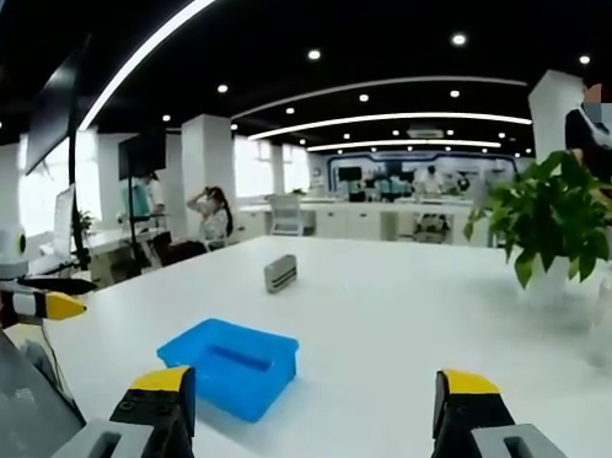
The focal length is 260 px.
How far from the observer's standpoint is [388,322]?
442mm

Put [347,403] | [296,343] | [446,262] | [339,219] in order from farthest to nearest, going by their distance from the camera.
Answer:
1. [339,219]
2. [446,262]
3. [296,343]
4. [347,403]

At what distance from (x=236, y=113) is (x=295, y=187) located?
1.998 m

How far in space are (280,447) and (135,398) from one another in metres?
0.181

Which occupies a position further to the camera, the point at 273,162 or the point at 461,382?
the point at 273,162

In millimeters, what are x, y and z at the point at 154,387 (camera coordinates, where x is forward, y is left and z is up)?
(104, 84, -84)

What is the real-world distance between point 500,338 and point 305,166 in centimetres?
545.4

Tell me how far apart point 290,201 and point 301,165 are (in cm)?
257.6

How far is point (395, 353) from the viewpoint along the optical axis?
345mm

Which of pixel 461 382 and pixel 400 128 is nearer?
pixel 461 382

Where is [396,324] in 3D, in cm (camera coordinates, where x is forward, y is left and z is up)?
(43.0, -16.5, -17.4)

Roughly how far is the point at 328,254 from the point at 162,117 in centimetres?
428.0

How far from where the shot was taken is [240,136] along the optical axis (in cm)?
511.8

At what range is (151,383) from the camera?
0.107 m

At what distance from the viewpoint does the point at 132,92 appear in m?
2.679

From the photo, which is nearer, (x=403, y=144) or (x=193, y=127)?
(x=193, y=127)

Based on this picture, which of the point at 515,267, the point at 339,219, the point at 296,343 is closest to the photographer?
the point at 296,343

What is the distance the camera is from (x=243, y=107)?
399.4cm

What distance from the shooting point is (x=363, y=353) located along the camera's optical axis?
35.7cm

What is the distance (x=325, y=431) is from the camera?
0.213 meters

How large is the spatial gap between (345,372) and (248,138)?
218.24 inches

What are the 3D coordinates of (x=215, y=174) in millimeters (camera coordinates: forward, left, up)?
(3956, 1456, 885)

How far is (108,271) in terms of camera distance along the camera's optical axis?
2.316 m
